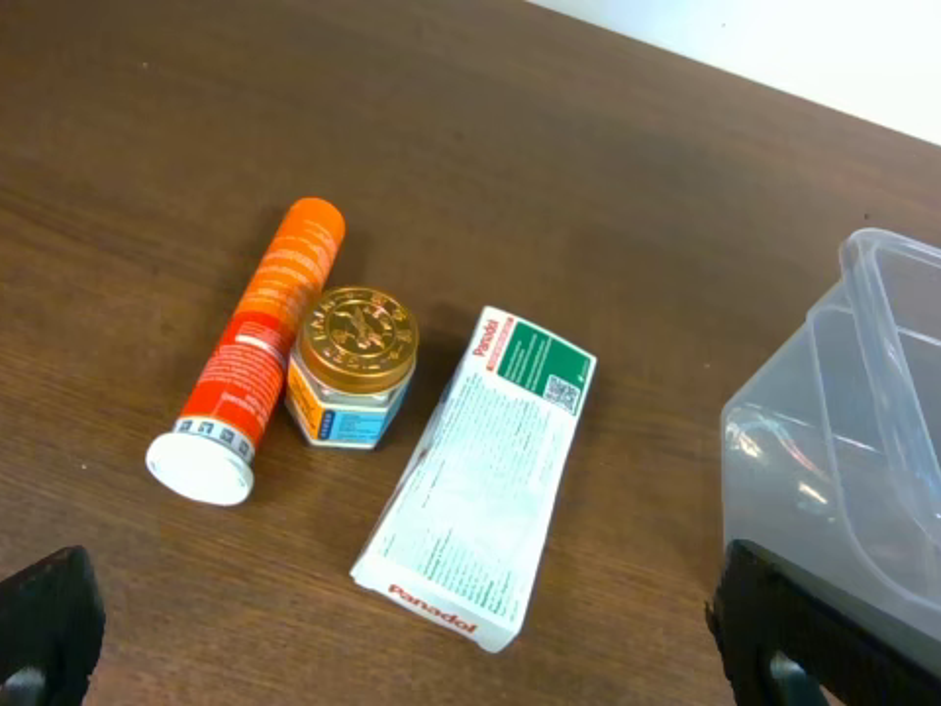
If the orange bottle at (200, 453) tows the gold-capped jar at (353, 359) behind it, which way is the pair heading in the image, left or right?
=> left
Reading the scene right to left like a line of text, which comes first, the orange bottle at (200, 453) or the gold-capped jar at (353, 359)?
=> the gold-capped jar
